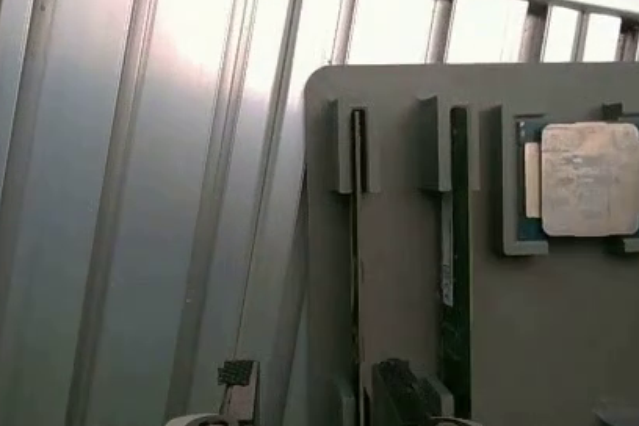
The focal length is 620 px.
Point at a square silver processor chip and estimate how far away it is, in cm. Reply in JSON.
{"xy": [586, 177], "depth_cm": 23.3}
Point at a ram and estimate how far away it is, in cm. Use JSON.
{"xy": [359, 254], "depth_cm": 23.4}
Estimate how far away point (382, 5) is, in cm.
25.3
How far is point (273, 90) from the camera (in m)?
0.25
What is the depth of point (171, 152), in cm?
25.0
